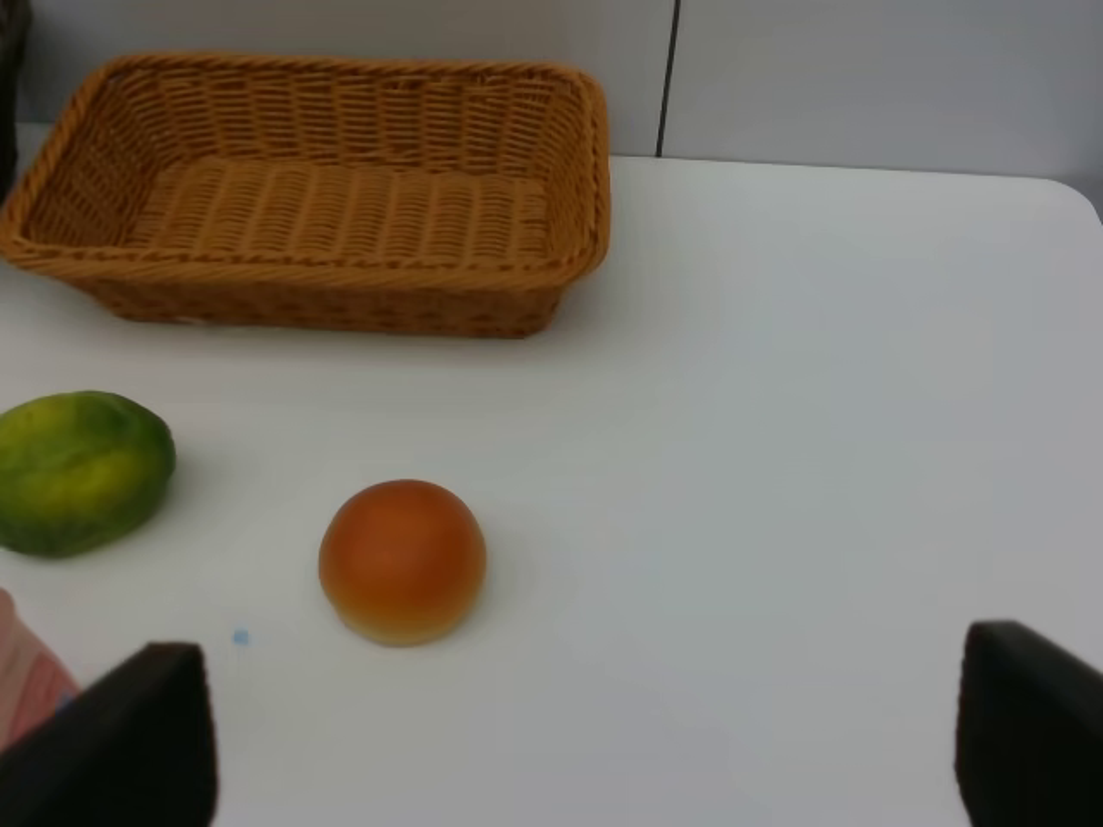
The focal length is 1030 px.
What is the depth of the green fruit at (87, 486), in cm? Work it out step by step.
True size ≈ 6.5 cm
Edges: (87, 391), (87, 550)
Size in pixels = 550 - 391 = 159 px
Distance = focal length · true size / size in pixels = 1030 · 6.5 / 159 = 42.1 cm
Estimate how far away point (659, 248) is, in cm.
59.3
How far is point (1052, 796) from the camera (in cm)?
9.9
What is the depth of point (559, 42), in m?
0.604
